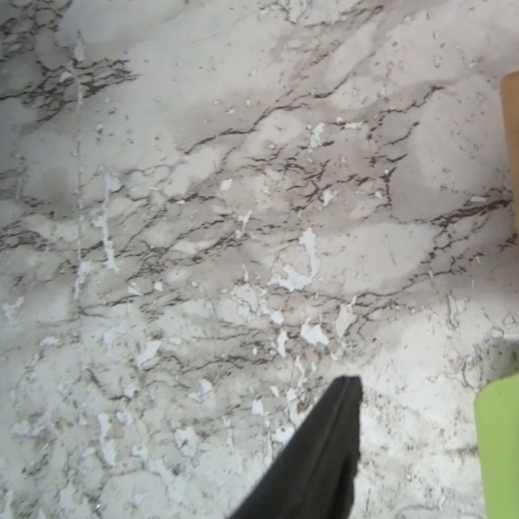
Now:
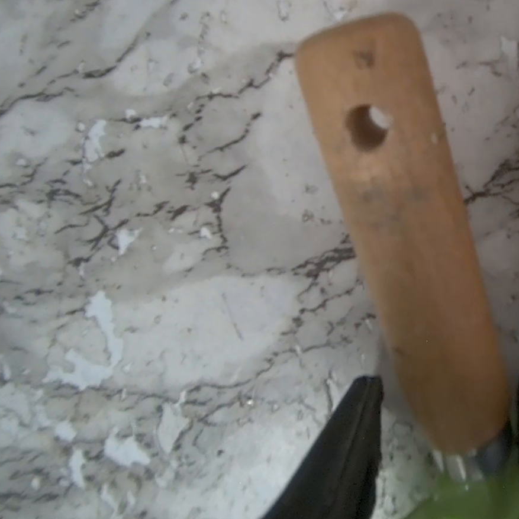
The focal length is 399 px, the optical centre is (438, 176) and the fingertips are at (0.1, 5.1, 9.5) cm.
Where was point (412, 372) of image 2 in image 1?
out of view
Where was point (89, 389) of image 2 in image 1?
[295, 290]
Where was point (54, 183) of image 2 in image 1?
[289, 159]
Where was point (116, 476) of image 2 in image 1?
[306, 350]
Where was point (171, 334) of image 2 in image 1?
[351, 258]
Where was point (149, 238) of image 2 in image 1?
[343, 196]
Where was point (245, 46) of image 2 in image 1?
[413, 82]
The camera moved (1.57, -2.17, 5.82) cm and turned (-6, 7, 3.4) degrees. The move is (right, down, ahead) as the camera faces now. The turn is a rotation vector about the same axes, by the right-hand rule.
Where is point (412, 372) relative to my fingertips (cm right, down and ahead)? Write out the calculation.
Same point in image 1: out of view, so can't triangulate
Estimated depth ≈ 7.8 cm
Right of the camera ≈ -0.5 cm
Down from the camera ≈ 3.6 cm
Offset = (right, down, depth) − fingertips = (-0.5, 3.6, 7.8) − (0.1, 5.1, 9.5) = (-0.6, -1.5, -1.7) cm
Between the fingers? no
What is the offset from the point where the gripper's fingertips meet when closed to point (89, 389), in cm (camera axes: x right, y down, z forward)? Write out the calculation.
Same point in image 1: (295, 290)
Lens distortion: small
With the camera's turn undone = (295, 290) rotated by (6, -7, -3.4) degrees = (248, 260)
Shift in x = 248 − 89 = 159 px
Pixels from centre = 248 − 438 = -190 px
Depth = (focal length × move right − pixels from centre × move ahead) ÷ shift = (399 × 1.57 − (-190) × 5.82) ÷ 159 = (626.43 − (-1105.8)) ÷ 159 = 1732.23 ÷ 159 = 10.9 cm
Right of the camera ≈ -9.6 cm
Down from the camera ≈ 5.4 cm
Offset = (right, down, depth) − fingertips = (-9.6, 5.4, 10.9) − (0.1, 5.1, 9.5) = (-9.7, 0.3, 1.4) cm
Between the fingers? no
